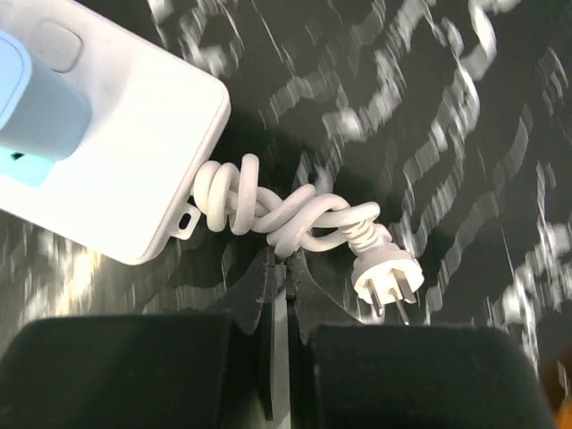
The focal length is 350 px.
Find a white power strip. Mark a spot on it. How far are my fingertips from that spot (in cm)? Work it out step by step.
Where the fingertips would meet: pixel (282, 263), depth ≈ 14.9 cm
White power strip: pixel (113, 198), depth ≈ 12.8 cm
Forward = object depth - fingertip depth = 12.8 - 14.9 = -2.1 cm
Right of the fingertips ≈ -6.2 cm
Down from the fingertips ≈ -2.6 cm
Distance = sqrt(forward^2 + right^2 + down^2) = sqrt((-2.1)^2 + (-6.2)^2 + (-2.6)^2) = 7.0 cm
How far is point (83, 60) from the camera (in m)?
0.127
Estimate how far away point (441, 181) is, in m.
0.210
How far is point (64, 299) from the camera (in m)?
0.168
